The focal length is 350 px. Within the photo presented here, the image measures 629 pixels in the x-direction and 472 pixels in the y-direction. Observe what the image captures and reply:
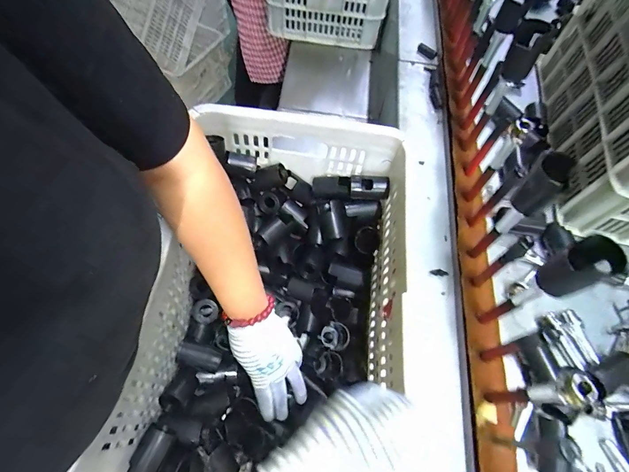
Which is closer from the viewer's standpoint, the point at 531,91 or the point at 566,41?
the point at 566,41

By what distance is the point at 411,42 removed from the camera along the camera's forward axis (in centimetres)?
80.4

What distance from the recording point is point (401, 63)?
73.4 cm

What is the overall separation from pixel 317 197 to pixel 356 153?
106 millimetres

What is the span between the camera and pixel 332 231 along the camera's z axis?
61.5 cm

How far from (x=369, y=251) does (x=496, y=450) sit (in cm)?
32.4

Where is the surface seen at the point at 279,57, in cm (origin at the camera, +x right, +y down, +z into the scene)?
(-11.5, -59.0, 116.1)

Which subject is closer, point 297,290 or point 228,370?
point 228,370

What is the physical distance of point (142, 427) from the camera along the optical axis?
0.470m

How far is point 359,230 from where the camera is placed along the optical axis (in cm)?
60.8

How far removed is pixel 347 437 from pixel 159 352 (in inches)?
11.91

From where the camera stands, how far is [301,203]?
25.83 inches

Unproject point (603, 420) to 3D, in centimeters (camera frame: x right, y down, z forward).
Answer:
(37.6, 24.1, 45.7)

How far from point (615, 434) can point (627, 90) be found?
46.2cm

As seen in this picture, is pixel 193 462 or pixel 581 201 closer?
pixel 193 462

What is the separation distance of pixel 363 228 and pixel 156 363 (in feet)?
1.230

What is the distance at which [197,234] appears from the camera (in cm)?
38.6

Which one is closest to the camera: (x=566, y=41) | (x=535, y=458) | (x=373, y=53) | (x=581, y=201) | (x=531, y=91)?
(x=535, y=458)

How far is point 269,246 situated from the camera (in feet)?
1.980

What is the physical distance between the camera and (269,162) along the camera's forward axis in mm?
627

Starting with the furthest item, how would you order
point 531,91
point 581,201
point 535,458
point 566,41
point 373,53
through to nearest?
1. point 373,53
2. point 531,91
3. point 566,41
4. point 581,201
5. point 535,458

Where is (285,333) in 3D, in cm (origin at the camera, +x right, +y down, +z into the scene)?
(-4.4, 14.7, 52.9)

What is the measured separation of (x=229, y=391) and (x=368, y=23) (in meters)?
0.954
